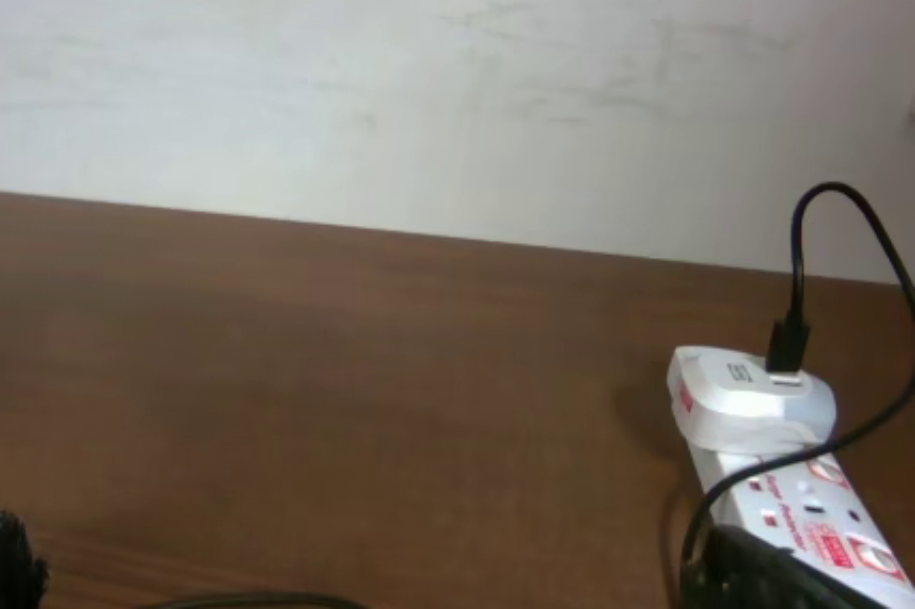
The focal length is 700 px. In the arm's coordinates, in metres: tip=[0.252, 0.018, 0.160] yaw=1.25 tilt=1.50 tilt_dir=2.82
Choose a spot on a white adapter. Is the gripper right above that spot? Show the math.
White adapter: at (753, 392)
Where the gripper would land: below the image
Offset right in the image ~ 0.190 m
Offset up in the image ~ 0.209 m
Image right, in the arm's axes = (cos(yaw), sin(yaw)) = (cos(1.25), sin(1.25)) = (0.315, 0.949)
Image up, in the arm's axes = (-sin(yaw), cos(yaw)) = (-0.949, 0.315)
Move = offset right * image right + offset up * image up = 0.190 * (0.315, 0.949) + 0.209 * (-0.949, 0.315) = (-0.138, 0.246) m
New position = tip + move = (0.252, 0.018) + (-0.138, 0.246) = (0.114, 0.264) m
Distance to move = sqrt((-0.138)**2 + 0.246**2) = 0.282 m
Lined up (within 0.02 m)? 0.282 >= 0.02, so no
